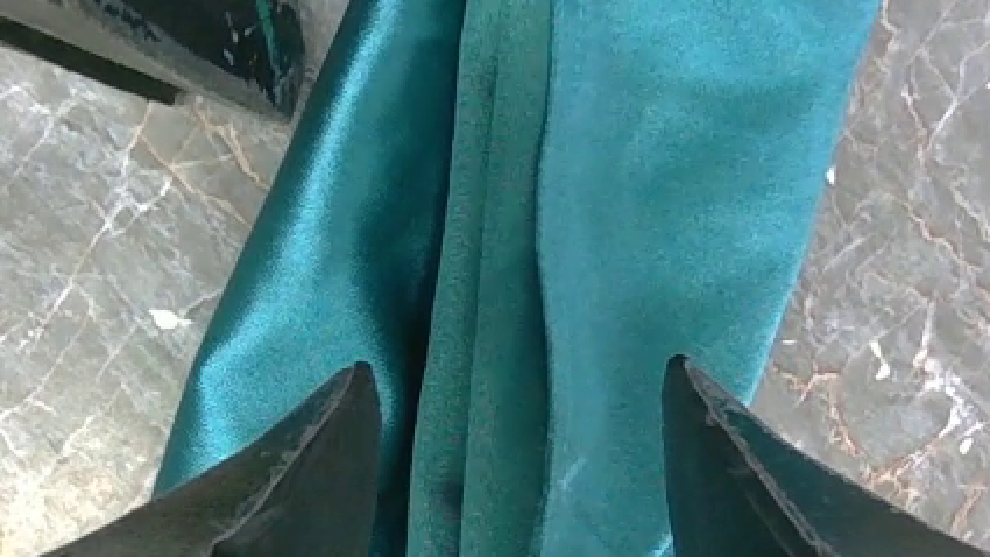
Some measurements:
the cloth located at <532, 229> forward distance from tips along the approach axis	3.5 cm
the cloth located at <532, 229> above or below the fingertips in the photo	above
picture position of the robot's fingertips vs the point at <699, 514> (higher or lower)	higher
